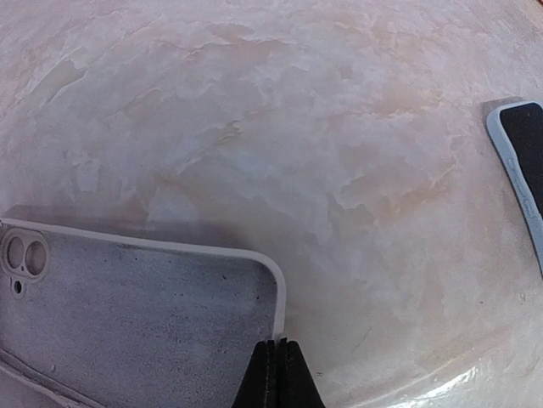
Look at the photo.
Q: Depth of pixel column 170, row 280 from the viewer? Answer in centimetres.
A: 11.4
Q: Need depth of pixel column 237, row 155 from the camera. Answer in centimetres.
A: 13.5
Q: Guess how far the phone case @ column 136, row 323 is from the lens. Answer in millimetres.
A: 108
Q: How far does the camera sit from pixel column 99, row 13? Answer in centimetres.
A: 16.1
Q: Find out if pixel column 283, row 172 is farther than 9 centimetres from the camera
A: yes
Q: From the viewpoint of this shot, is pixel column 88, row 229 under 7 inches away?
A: yes
